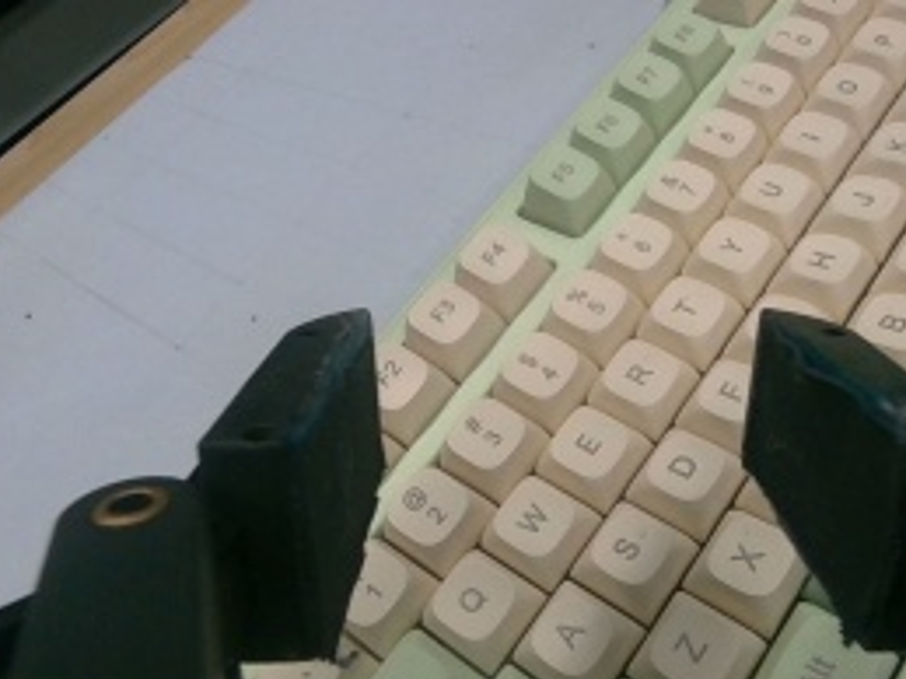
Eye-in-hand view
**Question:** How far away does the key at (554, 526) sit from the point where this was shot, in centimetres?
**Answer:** 14.4 cm.

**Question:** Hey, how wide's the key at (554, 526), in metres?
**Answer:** 0.017 m.

